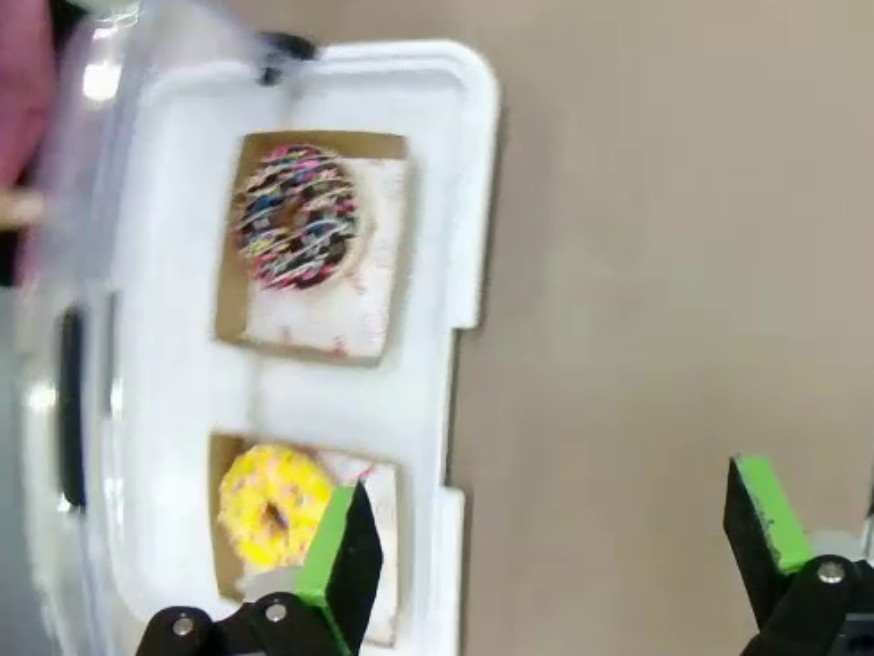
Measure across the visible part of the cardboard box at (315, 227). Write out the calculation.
Real size ~ 15.1 cm
Edge pixels: (298, 358), (328, 130)
Size in the image = sqrt((328 - 298)**2 + (358 - 130)**2) = 230 px
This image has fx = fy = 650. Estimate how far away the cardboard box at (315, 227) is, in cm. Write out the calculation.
Depth = focal length * real size / size in the image = 650 * 15.1 / 230 = 42.7 cm
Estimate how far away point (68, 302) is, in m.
0.236
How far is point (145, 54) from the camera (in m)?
0.270
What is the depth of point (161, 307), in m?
0.444
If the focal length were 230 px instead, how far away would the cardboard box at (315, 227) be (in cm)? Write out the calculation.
Depth = focal length * real size / size in the image = 230 * 15.1 / 230 = 15.1 cm
